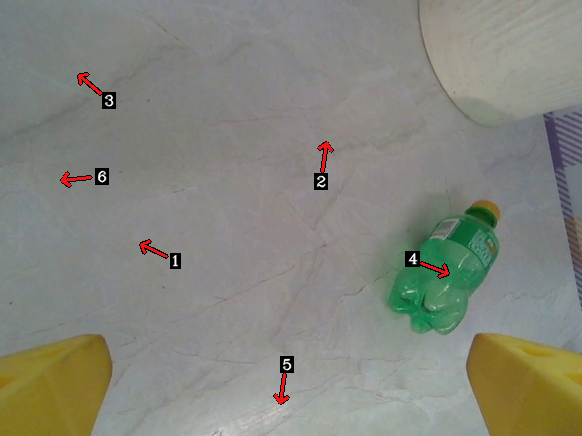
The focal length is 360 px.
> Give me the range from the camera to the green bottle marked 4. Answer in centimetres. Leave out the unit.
29.5
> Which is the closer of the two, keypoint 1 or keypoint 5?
keypoint 1
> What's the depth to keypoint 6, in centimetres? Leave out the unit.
20.2
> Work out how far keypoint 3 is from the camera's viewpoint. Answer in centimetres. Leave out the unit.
21.4
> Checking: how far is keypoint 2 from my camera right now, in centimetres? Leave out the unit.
31.2
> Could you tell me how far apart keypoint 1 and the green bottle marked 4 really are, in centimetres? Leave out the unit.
23.8
